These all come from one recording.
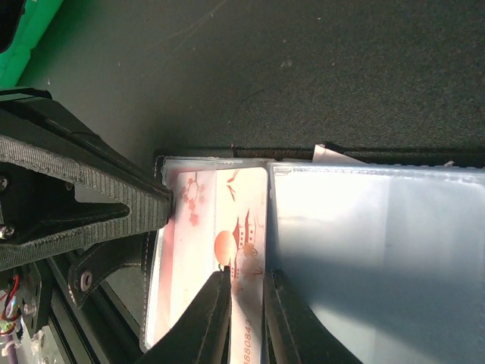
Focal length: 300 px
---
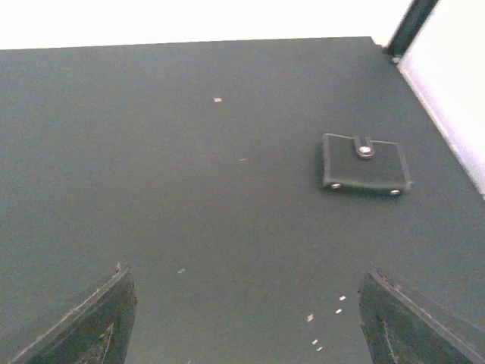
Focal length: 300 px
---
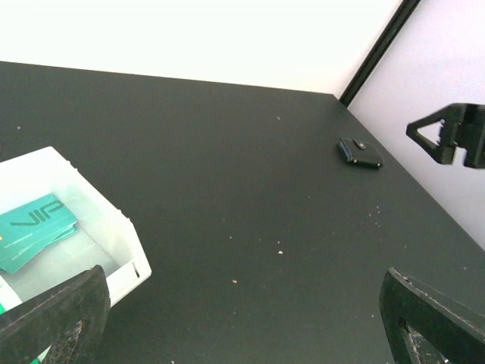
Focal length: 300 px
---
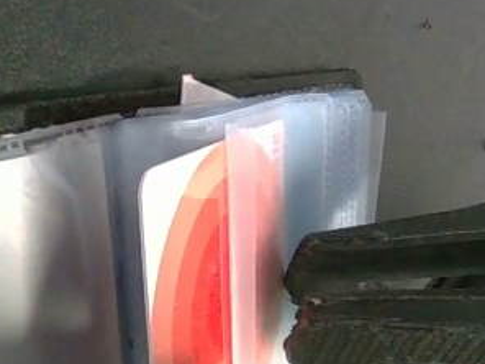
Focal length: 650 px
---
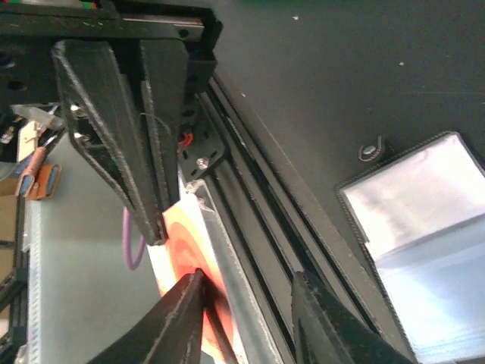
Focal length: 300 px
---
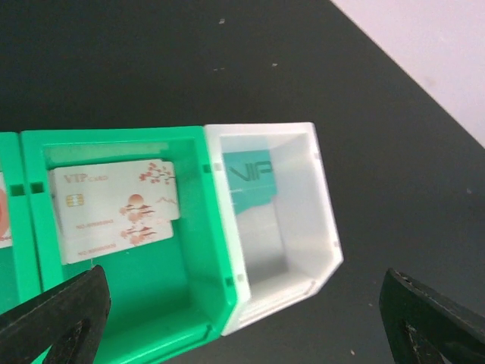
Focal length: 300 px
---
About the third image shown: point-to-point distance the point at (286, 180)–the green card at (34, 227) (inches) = 15.8
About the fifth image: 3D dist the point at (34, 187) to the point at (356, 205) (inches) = 26.4
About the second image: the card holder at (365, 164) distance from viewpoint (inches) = 15.1
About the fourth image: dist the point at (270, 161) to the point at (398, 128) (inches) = 3.3
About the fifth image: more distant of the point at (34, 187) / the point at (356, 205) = point at (34, 187)
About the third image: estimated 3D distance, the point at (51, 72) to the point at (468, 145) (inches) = 26.3
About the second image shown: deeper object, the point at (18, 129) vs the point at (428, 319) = point at (18, 129)
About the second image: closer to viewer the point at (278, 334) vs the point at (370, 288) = point at (370, 288)
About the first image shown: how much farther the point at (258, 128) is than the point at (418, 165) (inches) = 1.4
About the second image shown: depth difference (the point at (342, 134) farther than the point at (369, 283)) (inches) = 13.4
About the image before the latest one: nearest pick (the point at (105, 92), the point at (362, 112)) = point at (105, 92)
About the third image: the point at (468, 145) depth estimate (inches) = 12.2
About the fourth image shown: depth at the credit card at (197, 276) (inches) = 3.9
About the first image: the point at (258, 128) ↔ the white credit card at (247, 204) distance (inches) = 1.1
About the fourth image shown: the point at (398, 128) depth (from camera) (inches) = 7.7
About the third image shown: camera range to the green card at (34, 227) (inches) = 13.1
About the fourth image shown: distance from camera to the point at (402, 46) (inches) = 7.4
